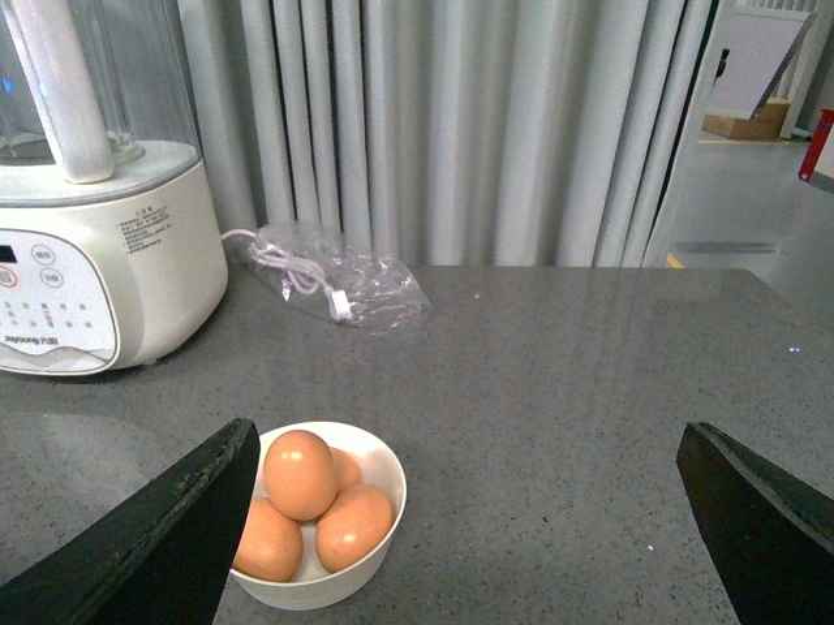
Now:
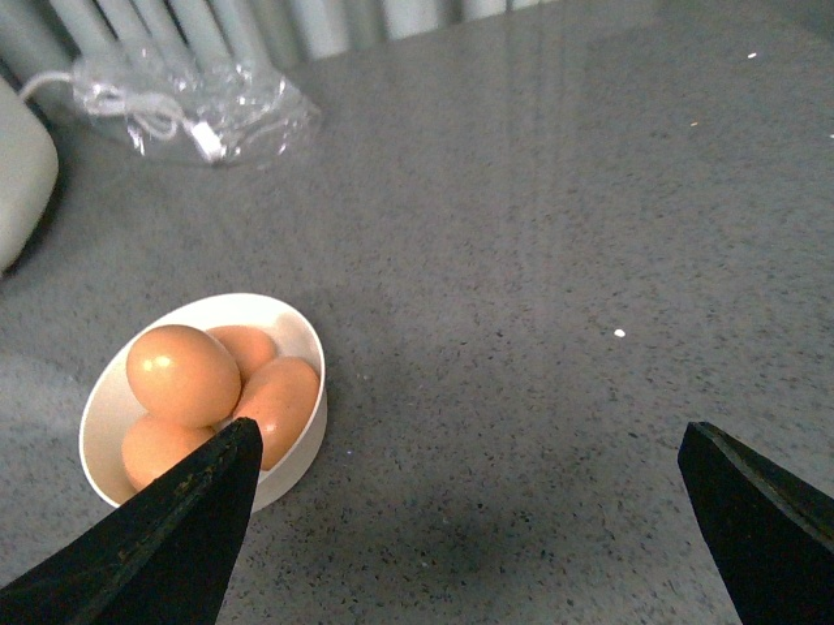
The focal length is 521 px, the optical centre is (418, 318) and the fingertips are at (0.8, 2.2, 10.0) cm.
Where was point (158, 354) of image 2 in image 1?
[294, 449]
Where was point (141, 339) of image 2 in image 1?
[287, 433]
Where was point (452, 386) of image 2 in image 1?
[497, 552]
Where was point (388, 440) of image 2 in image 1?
[434, 583]
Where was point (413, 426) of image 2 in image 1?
[458, 577]
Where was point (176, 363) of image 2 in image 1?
[302, 462]
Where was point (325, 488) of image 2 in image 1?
[371, 609]
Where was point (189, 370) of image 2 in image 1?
[308, 470]
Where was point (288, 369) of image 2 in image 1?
[373, 495]
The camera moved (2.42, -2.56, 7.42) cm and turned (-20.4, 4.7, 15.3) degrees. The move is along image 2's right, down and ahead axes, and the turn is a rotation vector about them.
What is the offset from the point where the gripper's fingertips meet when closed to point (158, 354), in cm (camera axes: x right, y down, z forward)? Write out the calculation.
In image 1: (294, 449)
Lens distortion: small
Corrected for the turn = (294, 449) rotated by (20.4, -4.7, -15.3) degrees = (267, 297)
Parallax in x = 267 - 158 = 109 px
Pixels from centre = 267 - 418 = -151 px
Depth = (focal length × move right - pixels from centre × move ahead) / parallax = (521 × 2.42 - (-151) × 7.42) / 109 = (1260.82 - (-1120.42)) / 109 = 2381.24 / 109 = 21.8 cm
Right of the camera = (x - centre x) × depth / focal length = (158 - 418) × 21.8 / 521 = -10.9 cm
Down from the camera = (y - centre y) × depth / focal length = (354 - 318) × 21.8 / 521 = 1.5 cm
Offset = (right, down, depth) - fingertips = (-10.9, 1.5, 21.8) - (0.8, 2.2, 10.0) = (-11.7, -0.7, 11.8) cm
Between the fingers? no
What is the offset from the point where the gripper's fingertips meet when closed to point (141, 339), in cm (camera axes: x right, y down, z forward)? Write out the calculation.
In image 1: (287, 433)
Lens distortion: small
Corrected for the turn = (287, 433) rotated by (20.4, -4.7, -15.3) degrees = (255, 284)
Parallax in x = 255 - 141 = 114 px
Pixels from centre = 255 - 418 = -163 px
Depth = (focal length × move right - pixels from centre × move ahead) / parallax = (521 × 2.42 - (-163) × 7.42) / 114 = (1260.82 - (-1209.46)) / 114 = 2470.28 / 114 = 21.7 cm
Right of the camera = (x - centre x) × depth / focal length = (141 - 418) × 21.7 / 521 = -11.5 cm
Down from the camera = (y - centre y) × depth / focal length = (339 - 318) × 21.7 / 521 = 0.9 cm
Offset = (right, down, depth) - fingertips = (-11.5, 0.9, 21.7) - (0.8, 2.2, 10.0) = (-12.3, -1.3, 11.7) cm
Between the fingers? no
